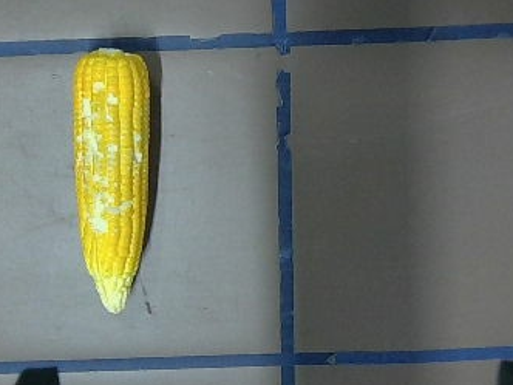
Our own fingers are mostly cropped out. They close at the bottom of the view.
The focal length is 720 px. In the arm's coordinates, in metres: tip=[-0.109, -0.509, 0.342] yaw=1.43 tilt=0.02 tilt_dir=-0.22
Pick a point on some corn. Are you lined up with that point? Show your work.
Corn: pixel (112, 76)
Spot straight below the gripper: (239, 141)
Offset right in the picture ≈ -0.080 m
Offset up in the picture ≈ 0.050 m
Picture right, in the arm's axes = (cos(yaw), sin(yaw)) = (cos(1.43), sin(1.43)) = (0.140, 0.990)
Picture up, in the arm's axes = (-sin(yaw), cos(yaw)) = (-0.990, 0.140)
Move = offset right × picture right + offset up × picture up = -0.080 × (0.140, 0.990) + 0.050 × (-0.990, 0.140) = (-0.061, -0.072) m
New position = tip + move = (-0.109, -0.509) + (-0.061, -0.072) = (-0.170, -0.581) m
Distance to move = √((-0.061)² + (-0.072)²) = 0.094 m
Lined up (within 0.02 m)? 0.094 ≥ 0.02, so no
